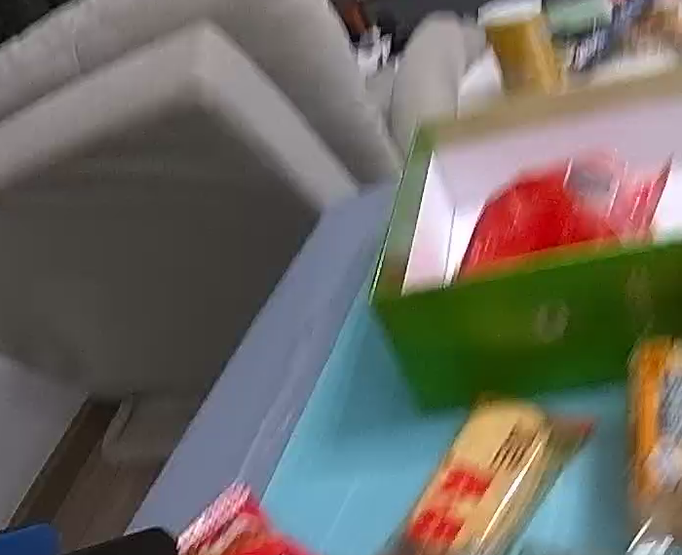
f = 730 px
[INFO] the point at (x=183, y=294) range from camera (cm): 74.2
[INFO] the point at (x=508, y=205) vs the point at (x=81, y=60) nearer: point at (x=508, y=205)
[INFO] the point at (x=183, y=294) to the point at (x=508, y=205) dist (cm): 48.4
